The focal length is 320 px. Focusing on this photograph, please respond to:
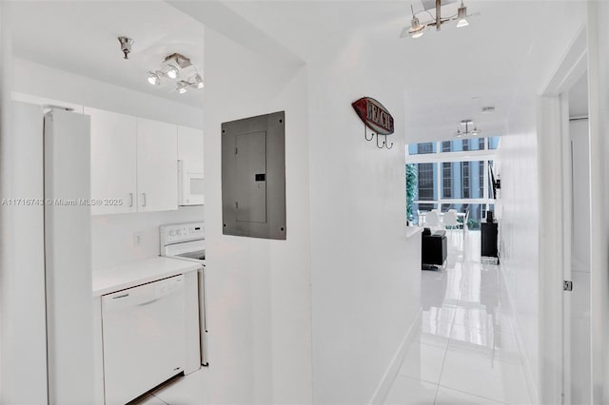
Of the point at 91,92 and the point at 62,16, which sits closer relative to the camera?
the point at 62,16

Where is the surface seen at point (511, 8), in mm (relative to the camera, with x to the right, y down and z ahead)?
(1160, -1090, 1799)

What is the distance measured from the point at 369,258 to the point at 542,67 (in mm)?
1487

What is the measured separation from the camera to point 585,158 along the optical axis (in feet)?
7.18

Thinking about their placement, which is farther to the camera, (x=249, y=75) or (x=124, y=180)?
(x=124, y=180)

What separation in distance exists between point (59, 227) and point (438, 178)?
35.8ft

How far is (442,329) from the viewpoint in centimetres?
334

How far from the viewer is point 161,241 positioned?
3102mm

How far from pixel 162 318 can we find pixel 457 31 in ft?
9.64

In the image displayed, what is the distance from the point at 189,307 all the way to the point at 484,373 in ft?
8.01

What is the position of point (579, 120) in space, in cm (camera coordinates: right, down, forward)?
(193, -58, 225)

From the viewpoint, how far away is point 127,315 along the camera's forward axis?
7.38 ft

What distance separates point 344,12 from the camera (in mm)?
1539

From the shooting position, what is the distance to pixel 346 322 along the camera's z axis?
5.57 ft

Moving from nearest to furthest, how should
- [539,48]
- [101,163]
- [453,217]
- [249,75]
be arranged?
1. [249,75]
2. [539,48]
3. [101,163]
4. [453,217]

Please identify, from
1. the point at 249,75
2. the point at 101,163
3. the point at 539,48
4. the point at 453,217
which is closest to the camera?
the point at 249,75

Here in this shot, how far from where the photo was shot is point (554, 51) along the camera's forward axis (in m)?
1.57

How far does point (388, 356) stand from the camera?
2396mm

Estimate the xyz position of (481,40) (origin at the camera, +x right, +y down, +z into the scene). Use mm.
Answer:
(1227, -1128, 2232)

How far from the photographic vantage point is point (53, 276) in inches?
49.9

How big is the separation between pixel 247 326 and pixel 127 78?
7.55 ft

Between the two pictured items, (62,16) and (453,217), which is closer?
(62,16)

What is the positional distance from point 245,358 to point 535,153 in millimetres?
2111
